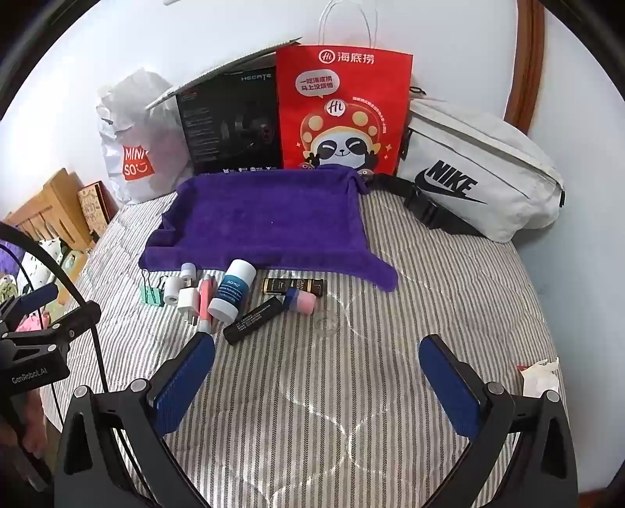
<question>Determine whether point (236, 308) is positioned at a distance of less than 70 centimetres from the camera. Return a boolean.</question>
<answer>True</answer>
<question>How far would I have to move to get from point (236, 308) to point (180, 80) in a straight line? Answer in a sentence.</question>
<answer>I'd say 55.9 centimetres.</answer>
<question>Report the point-to-point distance between point (380, 460) and point (250, 264). Tell me briefly.</question>
<answer>Around 27.6 centimetres.</answer>
<question>In terms of depth, which comes first from the camera: point (403, 373) or point (250, 264)? Answer in a sentence.</question>
<answer>Point (403, 373) is nearer the lens.</answer>
<question>Let me know the depth of point (380, 460). Answer in a sentence.</question>
<answer>I'd estimate 17.6 centimetres.</answer>
<question>camera to point (205, 214) distance pls
Answer in a sentence.</question>
<answer>I'd estimate 40.4 centimetres.</answer>
